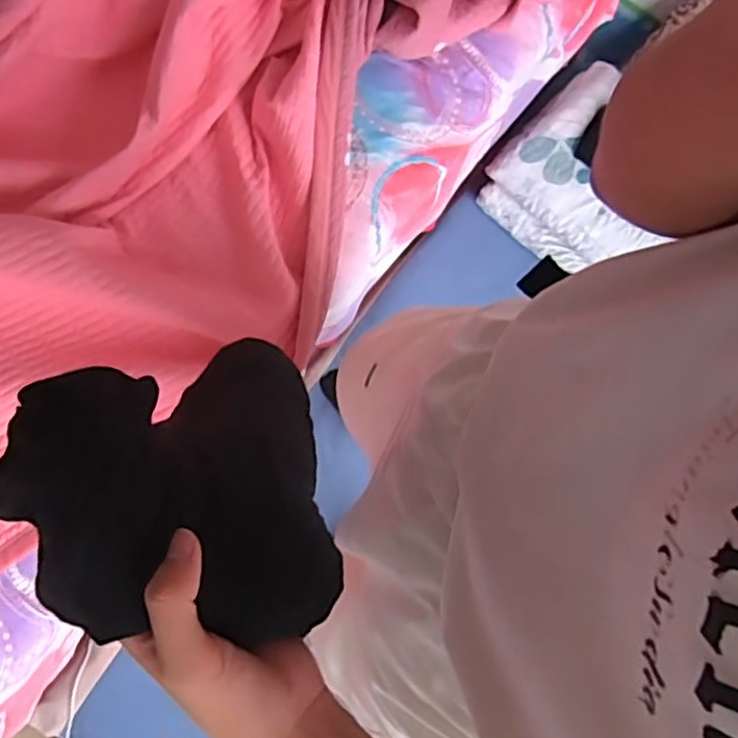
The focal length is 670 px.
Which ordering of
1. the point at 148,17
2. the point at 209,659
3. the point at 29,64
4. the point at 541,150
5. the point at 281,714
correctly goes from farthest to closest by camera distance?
the point at 541,150 → the point at 148,17 → the point at 29,64 → the point at 281,714 → the point at 209,659

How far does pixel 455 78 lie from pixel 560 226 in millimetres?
493

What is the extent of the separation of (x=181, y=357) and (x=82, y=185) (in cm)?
31.0

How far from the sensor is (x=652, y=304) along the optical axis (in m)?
0.323

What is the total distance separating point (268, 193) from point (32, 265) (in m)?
0.380

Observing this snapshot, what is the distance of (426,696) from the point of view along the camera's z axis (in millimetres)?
486

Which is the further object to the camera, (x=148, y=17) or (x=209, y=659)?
(x=148, y=17)

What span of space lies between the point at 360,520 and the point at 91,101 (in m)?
0.920

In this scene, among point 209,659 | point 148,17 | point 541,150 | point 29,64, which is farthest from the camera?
point 541,150

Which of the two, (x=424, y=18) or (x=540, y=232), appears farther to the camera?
(x=540, y=232)

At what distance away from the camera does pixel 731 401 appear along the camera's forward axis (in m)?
0.280

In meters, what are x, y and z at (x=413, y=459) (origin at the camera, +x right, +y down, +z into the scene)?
(0.030, 0.064, 0.509)

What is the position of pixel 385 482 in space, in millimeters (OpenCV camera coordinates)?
(10, 83, 526)

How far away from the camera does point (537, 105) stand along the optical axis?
1640mm

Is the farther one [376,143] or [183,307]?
[376,143]

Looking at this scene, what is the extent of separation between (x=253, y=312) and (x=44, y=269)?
31.4cm

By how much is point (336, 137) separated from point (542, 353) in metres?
0.821

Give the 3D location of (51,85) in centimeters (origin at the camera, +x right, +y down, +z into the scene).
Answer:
(-52.1, -46.7, 100.9)

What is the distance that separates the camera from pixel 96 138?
43.90 inches

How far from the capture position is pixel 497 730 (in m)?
0.358

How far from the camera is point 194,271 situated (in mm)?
1028

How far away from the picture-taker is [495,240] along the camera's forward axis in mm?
1682

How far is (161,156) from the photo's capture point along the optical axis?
41.20 inches
